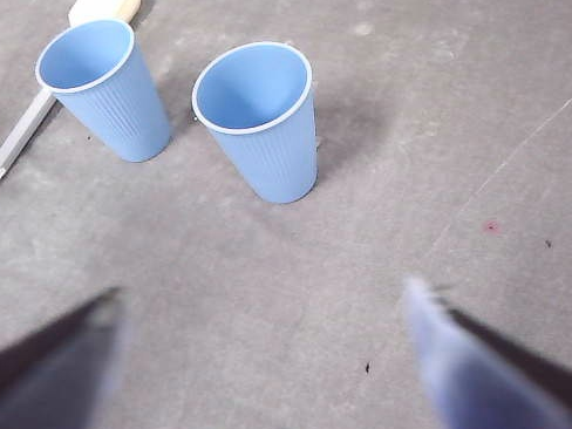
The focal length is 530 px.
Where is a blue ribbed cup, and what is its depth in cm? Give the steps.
Pixel: (92, 67)
Edge pixels: (82, 121), (142, 57)
Size in pixels = √((142 - 82)² + (121 - 57)²) = 88 px
Actual size ≈ 7.2 cm
Depth = focal length · actual size / size in pixels = 530 · 7.2 / 88 = 43.4 cm
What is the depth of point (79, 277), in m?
0.44
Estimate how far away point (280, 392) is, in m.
0.35
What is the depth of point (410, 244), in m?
0.38
